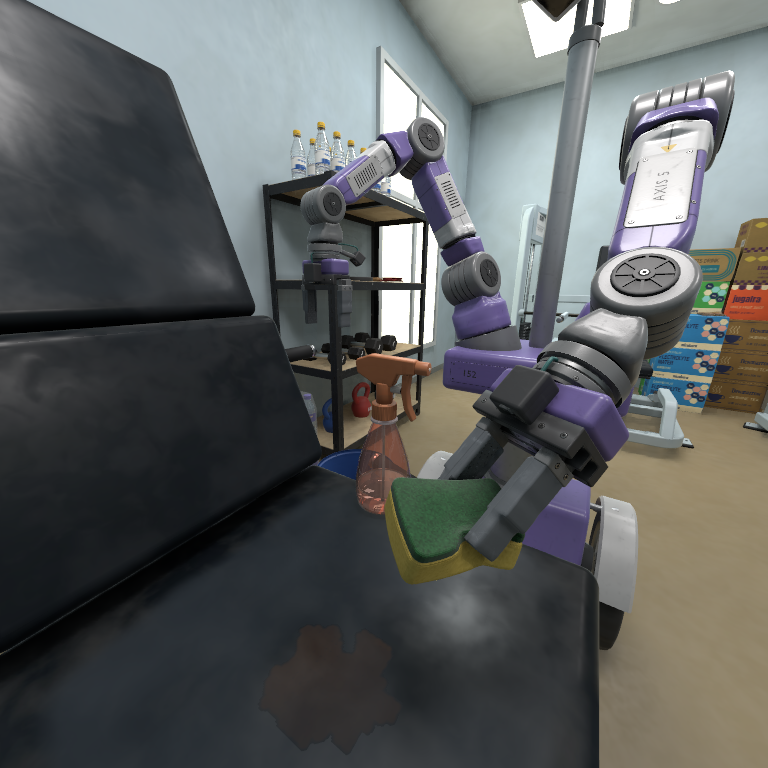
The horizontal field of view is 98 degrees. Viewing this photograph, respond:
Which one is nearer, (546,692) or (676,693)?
(546,692)

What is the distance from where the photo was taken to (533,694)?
26.4 centimetres

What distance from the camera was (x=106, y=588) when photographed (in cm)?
32.0

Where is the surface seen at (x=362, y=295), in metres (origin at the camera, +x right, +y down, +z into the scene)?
(-0.146, -0.601, 2.246)

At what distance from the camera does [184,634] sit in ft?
1.004

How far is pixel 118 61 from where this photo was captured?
0.470 meters

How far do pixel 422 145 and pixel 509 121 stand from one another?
330.2cm

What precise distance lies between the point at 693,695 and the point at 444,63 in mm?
3799

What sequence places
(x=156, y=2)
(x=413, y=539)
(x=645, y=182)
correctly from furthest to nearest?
(x=156, y=2), (x=645, y=182), (x=413, y=539)

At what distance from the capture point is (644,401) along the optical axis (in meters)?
2.086

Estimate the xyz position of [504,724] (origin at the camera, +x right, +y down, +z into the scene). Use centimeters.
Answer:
(9.0, 25.4, 24.7)

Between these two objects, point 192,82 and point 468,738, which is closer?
point 468,738

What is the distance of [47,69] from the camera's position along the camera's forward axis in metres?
0.399

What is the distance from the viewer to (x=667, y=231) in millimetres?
265

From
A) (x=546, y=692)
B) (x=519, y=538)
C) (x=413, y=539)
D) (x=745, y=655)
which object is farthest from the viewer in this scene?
(x=745, y=655)

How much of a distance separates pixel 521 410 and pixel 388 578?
258mm

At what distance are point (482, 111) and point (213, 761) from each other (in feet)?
14.210

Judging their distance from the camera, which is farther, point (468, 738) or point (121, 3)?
point (121, 3)

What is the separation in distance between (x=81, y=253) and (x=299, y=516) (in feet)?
1.363

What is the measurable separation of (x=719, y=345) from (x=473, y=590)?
3021 mm

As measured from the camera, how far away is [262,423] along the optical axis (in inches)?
19.15

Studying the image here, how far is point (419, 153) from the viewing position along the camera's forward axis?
728mm

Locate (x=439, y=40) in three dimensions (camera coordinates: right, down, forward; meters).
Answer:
(0.404, -2.503, 2.411)
